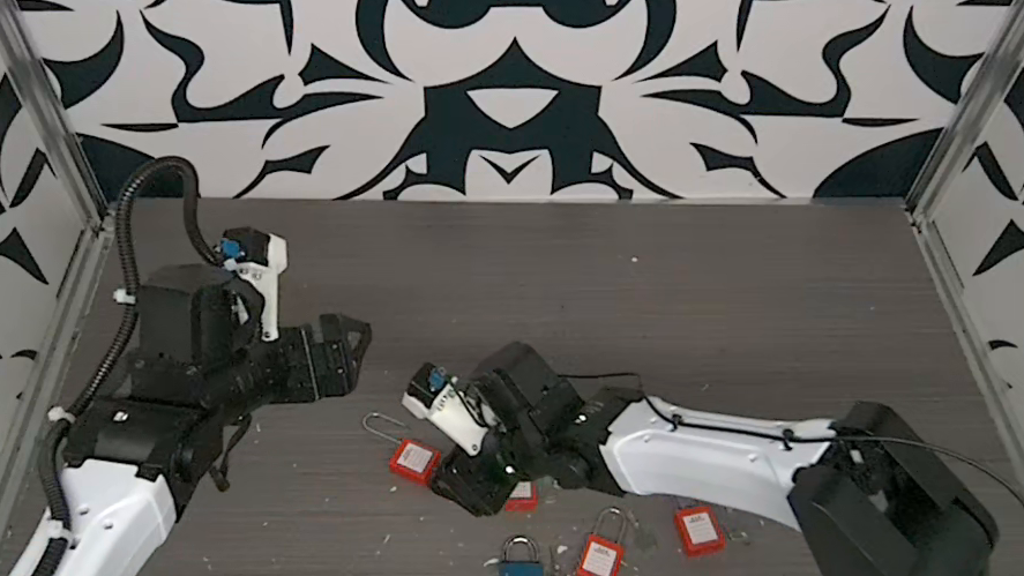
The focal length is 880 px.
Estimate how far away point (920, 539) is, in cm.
52.3
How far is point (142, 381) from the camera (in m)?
0.604
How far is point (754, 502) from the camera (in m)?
0.580
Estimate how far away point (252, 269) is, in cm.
70.7
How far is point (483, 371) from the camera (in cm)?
75.4
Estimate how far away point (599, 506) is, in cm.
94.7
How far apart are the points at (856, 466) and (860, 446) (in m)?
0.014
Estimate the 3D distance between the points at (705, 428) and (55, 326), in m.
0.918
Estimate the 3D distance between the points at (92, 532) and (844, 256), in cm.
102.5
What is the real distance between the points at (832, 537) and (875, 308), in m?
0.715
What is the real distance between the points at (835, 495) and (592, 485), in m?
0.237
